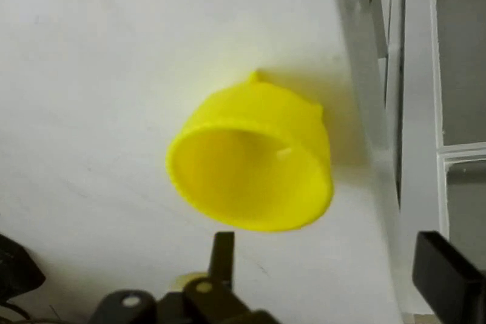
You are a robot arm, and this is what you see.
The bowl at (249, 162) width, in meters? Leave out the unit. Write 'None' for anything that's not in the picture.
0.055
